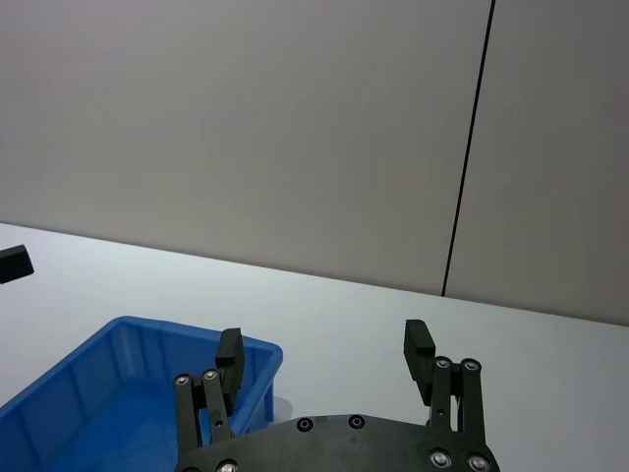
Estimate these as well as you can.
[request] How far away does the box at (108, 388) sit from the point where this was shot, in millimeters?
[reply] 371 millimeters.
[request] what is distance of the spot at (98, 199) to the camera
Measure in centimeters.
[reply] 68.5 centimeters.
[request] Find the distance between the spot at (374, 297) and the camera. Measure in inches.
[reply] 21.9 inches.
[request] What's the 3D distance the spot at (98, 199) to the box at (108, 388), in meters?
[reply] 0.422 meters.
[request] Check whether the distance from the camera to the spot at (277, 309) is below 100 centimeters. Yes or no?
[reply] Yes.
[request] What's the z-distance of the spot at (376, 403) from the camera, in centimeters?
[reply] 38.3 centimeters.
